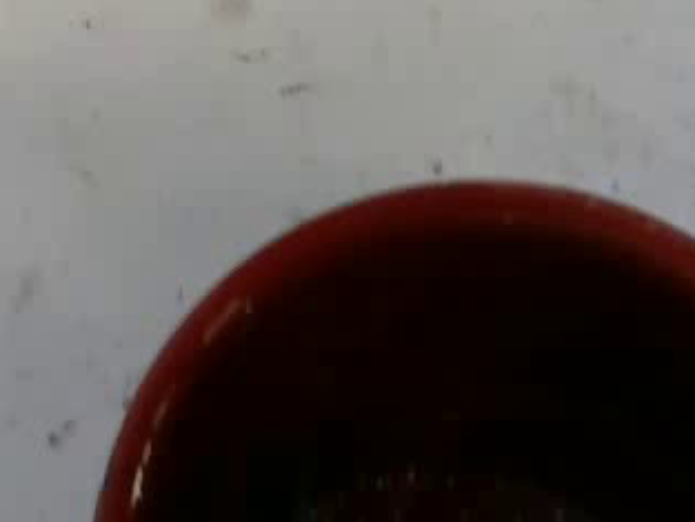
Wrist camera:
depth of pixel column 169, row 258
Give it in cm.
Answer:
about 27.8 cm
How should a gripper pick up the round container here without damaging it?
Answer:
Grip it gently by the rim or side and keep it upright in case there is something inside.
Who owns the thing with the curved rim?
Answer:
I can't tell from the photo.
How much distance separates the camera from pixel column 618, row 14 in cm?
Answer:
about 27.5 cm
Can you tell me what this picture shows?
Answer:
It is a blurry close-up looking down into a dark red, shiny, round vessel like a mug or bowl, on a whitish surface with dark specks and smudges.
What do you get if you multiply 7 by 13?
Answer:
Multiplying 7 by 13 gives 91.
